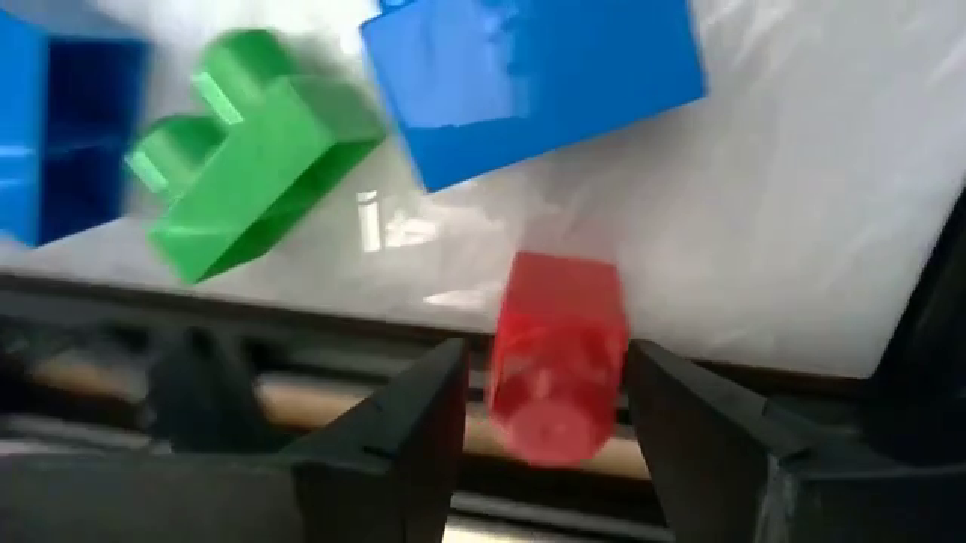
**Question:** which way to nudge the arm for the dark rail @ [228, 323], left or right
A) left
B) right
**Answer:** A

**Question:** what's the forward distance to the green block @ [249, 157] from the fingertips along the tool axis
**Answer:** 2.0 cm

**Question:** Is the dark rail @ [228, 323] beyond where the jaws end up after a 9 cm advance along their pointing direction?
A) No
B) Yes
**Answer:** A

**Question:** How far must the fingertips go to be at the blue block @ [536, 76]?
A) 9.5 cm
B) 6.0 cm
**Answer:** B

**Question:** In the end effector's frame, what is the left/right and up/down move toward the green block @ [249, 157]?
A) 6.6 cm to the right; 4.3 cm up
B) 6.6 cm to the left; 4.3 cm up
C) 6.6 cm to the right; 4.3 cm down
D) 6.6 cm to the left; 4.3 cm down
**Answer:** B

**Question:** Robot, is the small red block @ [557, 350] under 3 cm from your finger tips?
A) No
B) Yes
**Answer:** B

